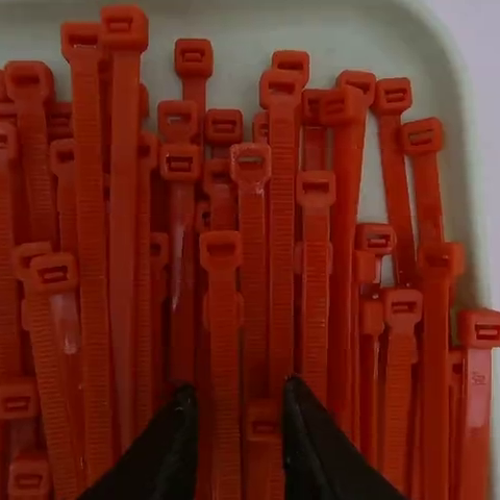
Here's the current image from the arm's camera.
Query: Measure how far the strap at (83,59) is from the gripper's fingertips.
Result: approx 8.5 centimetres
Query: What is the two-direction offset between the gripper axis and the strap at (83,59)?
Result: left 3.5 centimetres, up 7.2 centimetres
